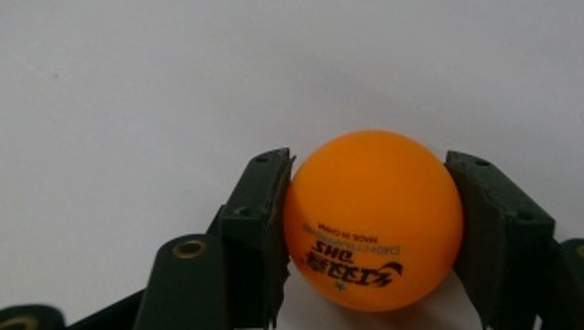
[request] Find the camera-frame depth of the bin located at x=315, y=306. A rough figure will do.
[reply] I can't tell, because I don't see any bin.
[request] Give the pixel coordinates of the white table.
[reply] x=120, y=69
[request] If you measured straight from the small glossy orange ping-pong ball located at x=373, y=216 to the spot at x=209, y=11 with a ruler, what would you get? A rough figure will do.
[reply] 13 cm
